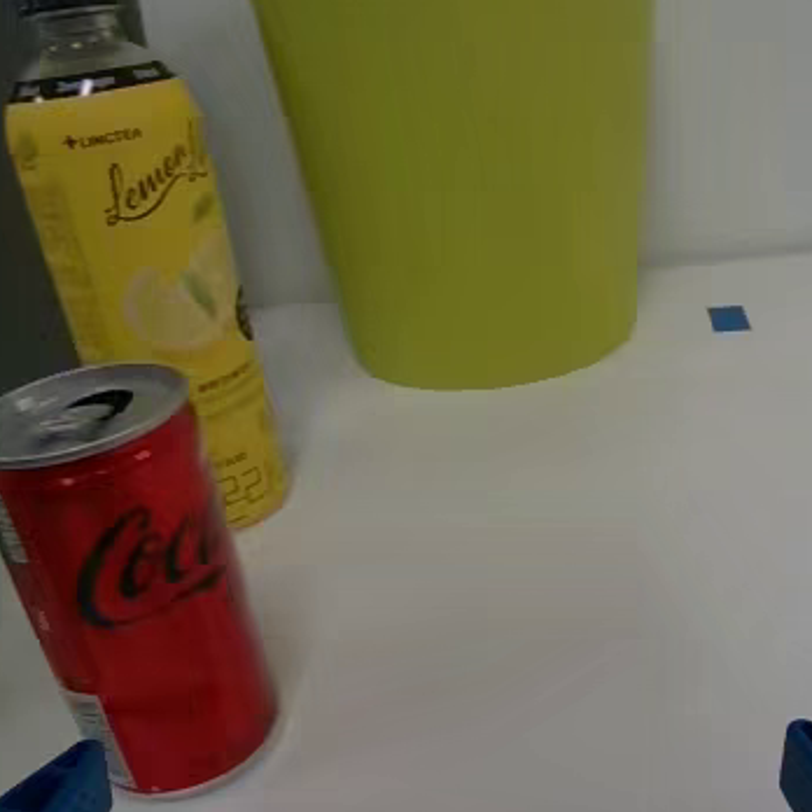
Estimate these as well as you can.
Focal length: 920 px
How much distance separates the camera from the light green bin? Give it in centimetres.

About 38.1cm

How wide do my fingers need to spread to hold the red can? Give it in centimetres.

About 4.9cm

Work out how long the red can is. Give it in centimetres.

About 11.1cm

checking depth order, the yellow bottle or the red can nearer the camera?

The red can

